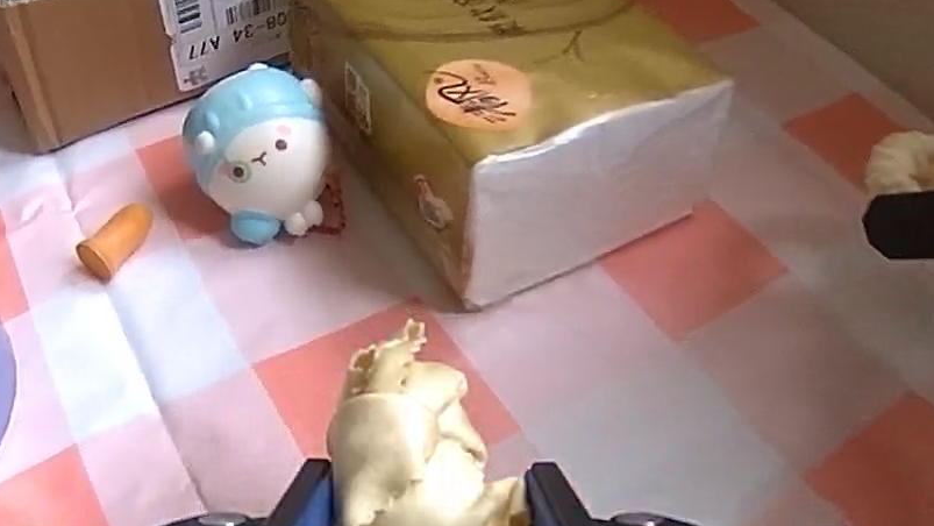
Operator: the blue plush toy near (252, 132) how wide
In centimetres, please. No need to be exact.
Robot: 4 cm.
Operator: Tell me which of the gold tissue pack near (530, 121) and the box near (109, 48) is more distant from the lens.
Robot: The box.
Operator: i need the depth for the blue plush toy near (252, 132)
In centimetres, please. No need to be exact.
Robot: 26 cm.
